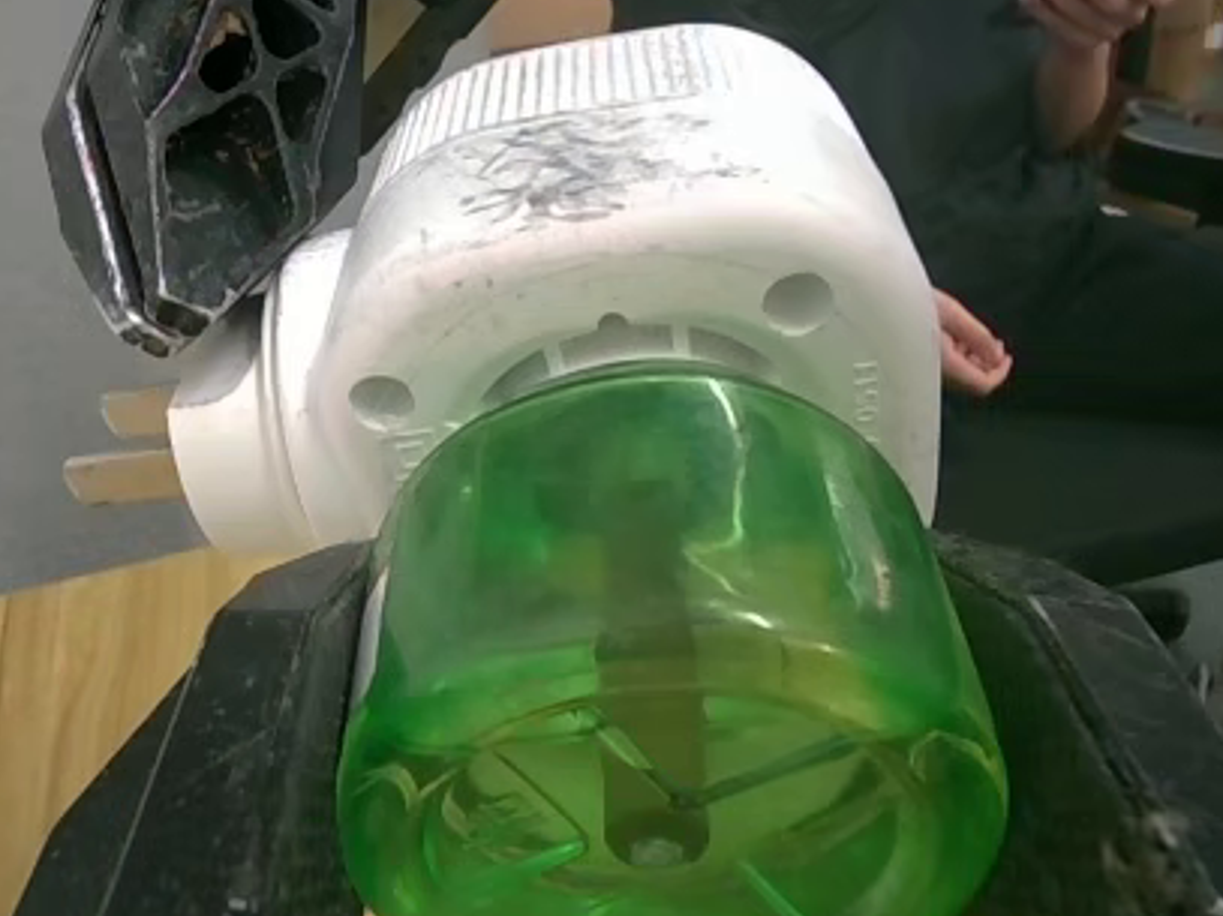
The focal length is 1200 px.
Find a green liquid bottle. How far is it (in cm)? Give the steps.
Position in the image: (671, 764)
Edge pixels: (356, 690), (981, 690)
Apparent size = 981 - 356 = 625 px
True size ≈ 3.8 cm
Depth = focal length · true size / apparent size = 1200 · 3.8 / 625 = 7.3 cm
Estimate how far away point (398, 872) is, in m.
0.07
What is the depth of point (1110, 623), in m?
0.07
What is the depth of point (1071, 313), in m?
0.94
